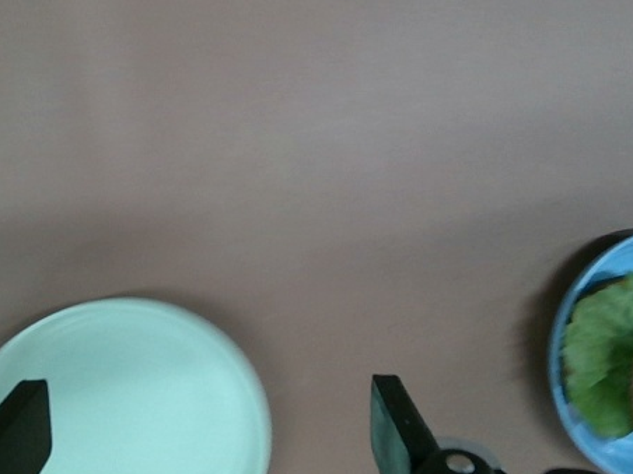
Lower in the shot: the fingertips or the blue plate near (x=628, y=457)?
the blue plate near (x=628, y=457)
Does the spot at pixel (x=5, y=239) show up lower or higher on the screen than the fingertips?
higher
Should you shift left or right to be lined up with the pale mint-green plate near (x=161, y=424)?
left
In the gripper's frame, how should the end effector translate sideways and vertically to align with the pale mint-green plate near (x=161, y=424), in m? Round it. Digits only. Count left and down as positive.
[0.05, 0.12]
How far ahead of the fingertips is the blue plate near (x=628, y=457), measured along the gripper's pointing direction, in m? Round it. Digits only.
0.23
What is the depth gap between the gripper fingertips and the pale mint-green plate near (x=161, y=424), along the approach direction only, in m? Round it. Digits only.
0.20
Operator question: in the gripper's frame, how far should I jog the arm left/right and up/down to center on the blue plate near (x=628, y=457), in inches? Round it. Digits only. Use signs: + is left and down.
[-12, 7]
